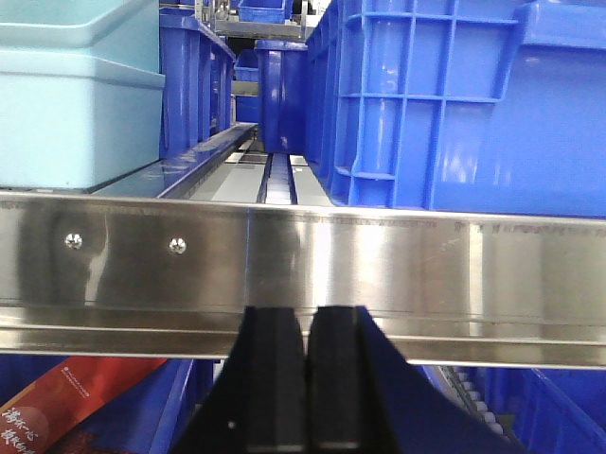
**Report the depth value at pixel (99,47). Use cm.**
35.8 cm

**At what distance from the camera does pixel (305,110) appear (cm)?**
74.1 cm

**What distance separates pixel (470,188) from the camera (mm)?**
335 mm

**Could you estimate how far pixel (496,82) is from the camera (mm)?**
311 mm

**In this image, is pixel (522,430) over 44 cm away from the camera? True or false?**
True

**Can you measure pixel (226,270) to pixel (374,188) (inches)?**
4.9 in

